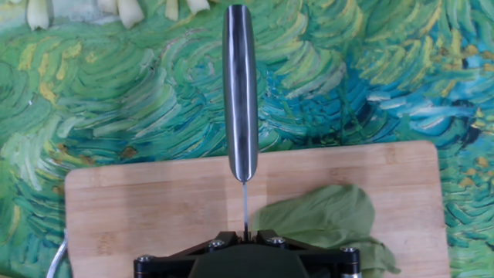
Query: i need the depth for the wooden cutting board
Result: 0.297 m
